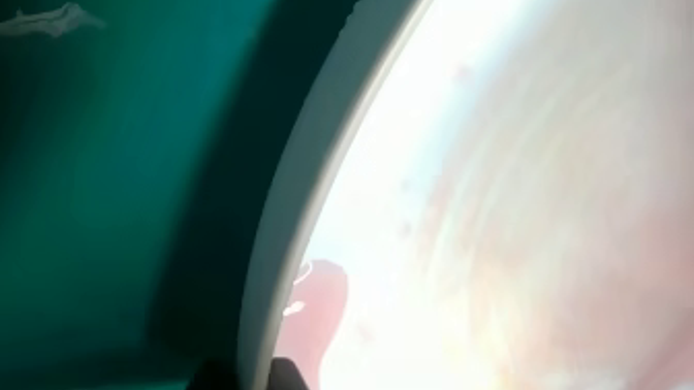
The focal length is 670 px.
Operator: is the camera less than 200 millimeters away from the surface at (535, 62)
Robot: yes
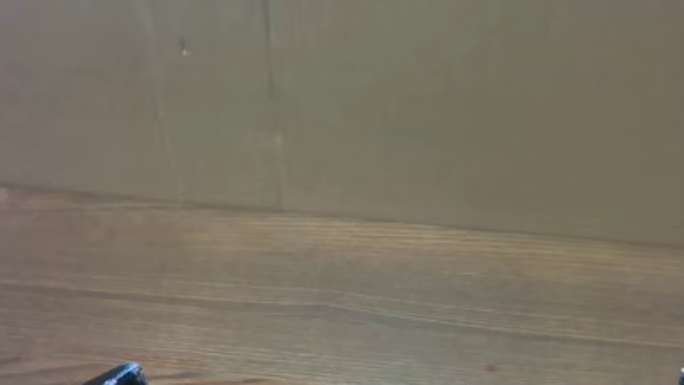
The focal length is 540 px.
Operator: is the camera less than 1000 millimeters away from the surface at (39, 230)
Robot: yes
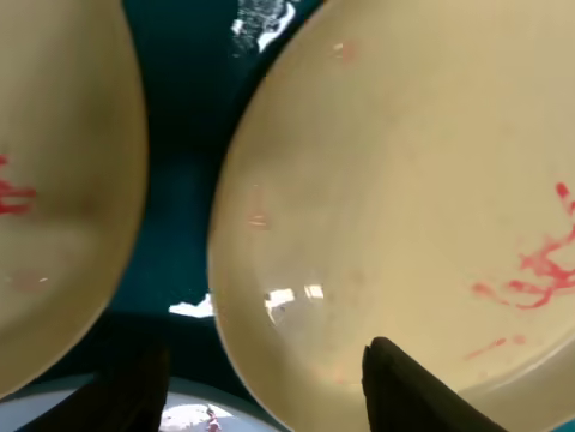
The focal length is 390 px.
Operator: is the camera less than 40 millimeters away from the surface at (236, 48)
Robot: no
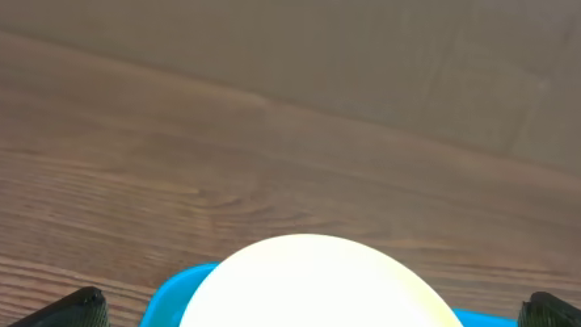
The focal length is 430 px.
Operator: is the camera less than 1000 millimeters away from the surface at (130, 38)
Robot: yes
